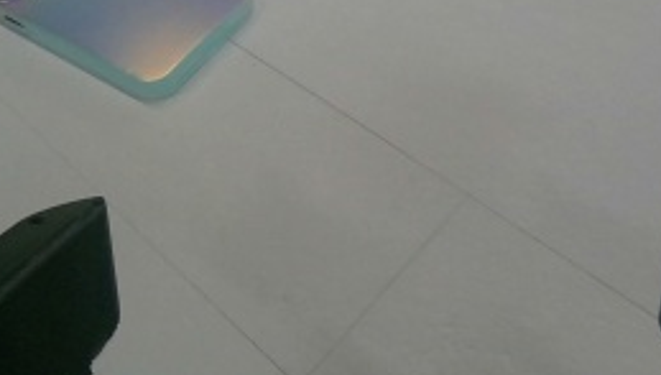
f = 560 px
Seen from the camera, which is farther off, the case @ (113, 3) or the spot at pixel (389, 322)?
The case @ (113, 3).
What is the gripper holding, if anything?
Nothing visible
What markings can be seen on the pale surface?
Thin, straight dark lines
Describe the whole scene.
The camera looks at a pale grey surface crossed by thin lines. Part of a shiny, iridescent object with a teal rim and a rounded corner sits at the top left. A dark gripper part shows at the lower left, and a sliver of something dark is at the right edge.
